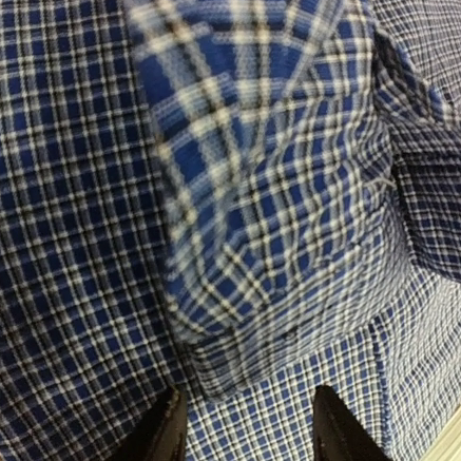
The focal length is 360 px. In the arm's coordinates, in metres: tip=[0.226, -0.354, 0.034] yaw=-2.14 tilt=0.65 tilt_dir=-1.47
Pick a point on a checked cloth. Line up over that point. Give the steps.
Checked cloth: pixel (26, 218)
Spot straight below the gripper: (236, 390)
Gap right in the image ≈ -0.055 m
Gap up in the image ≈ 0.053 m
Image right, in the arm's axes = (cos(yaw), sin(yaw)) = (cos(-2.14), sin(-2.14)) = (-0.539, -0.842)
Image up, in the arm's axes = (-sin(yaw), cos(yaw)) = (0.842, -0.539)
Move = gap right × image right + gap up × image up = -0.055 × (-0.539, -0.842) + 0.053 × (0.842, -0.539) = (0.074, 0.018) m
New position = tip + move = (0.226, -0.354) + (0.074, 0.018) = (0.300, -0.336) m
Distance to move = √(0.074² + 0.018²) = 0.076 m
Lined up already (within 0.02 m)? 0.076 ≥ 0.02, so no
